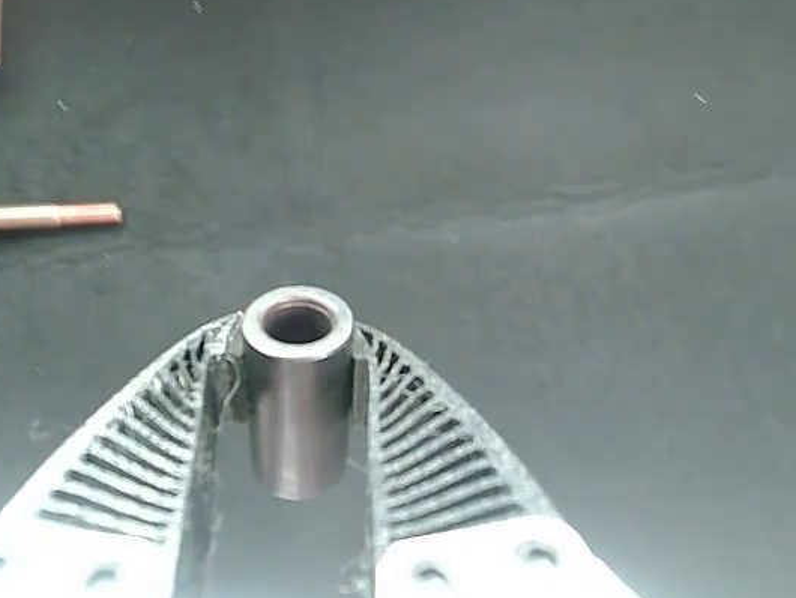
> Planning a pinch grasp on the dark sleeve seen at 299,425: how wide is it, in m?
Approximately 0.021m
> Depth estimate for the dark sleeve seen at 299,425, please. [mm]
Approximately 128mm
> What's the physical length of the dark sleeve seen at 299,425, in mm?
Approximately 44mm
